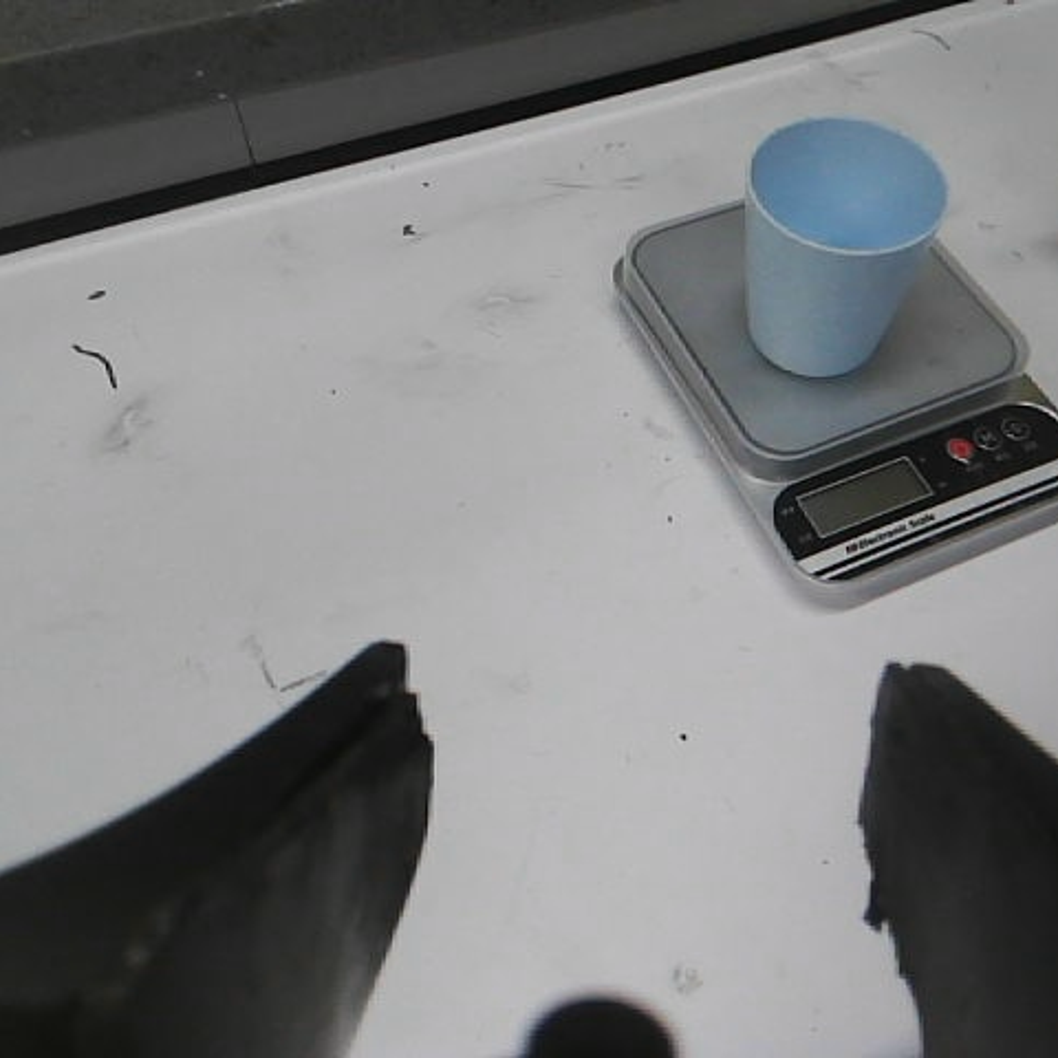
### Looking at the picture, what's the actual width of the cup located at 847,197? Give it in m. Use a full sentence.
The span of the cup located at 847,197 from edge to edge is 0.068 m.

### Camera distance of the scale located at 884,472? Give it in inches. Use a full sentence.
From where the picture was taken, the scale located at 884,472 is about 17.6 in away.

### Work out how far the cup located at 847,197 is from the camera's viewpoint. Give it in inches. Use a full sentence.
Measured from the camera, the cup located at 847,197 is 17.5 in away.

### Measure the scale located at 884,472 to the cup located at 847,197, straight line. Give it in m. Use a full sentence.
Measured point to point, the scale located at 884,472 and the cup located at 847,197 are 0.114 m apart.

